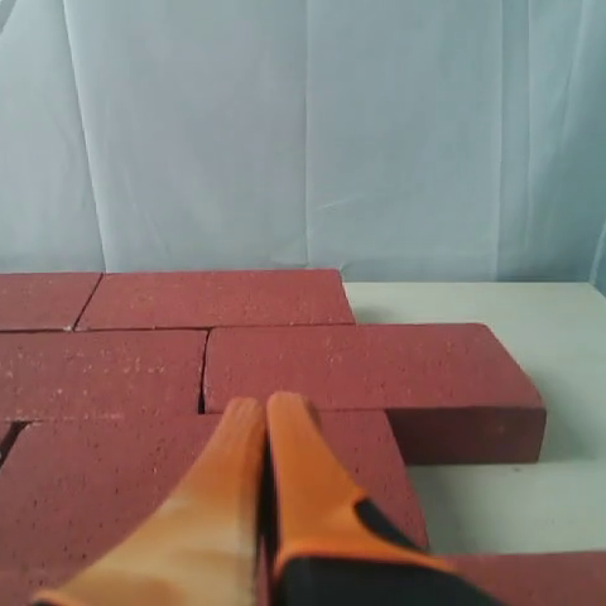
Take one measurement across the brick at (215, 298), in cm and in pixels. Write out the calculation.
Physical size ≈ 23.2 cm
Edges: (89, 301), (344, 296)
Size in pixels = √((344 − 89)² + (301 − 296)²) = 255 px
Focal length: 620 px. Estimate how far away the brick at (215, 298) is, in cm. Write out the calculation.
Depth = focal length × physical size ÷ size in pixels = 620 × 23.2 ÷ 255 = 56.4 cm
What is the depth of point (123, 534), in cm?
32.1
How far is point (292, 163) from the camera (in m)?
0.678
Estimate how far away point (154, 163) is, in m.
0.686
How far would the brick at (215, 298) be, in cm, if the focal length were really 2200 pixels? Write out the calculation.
Depth = focal length × physical size ÷ size in pixels = 2200 × 23.2 ÷ 255 = 200.2 cm
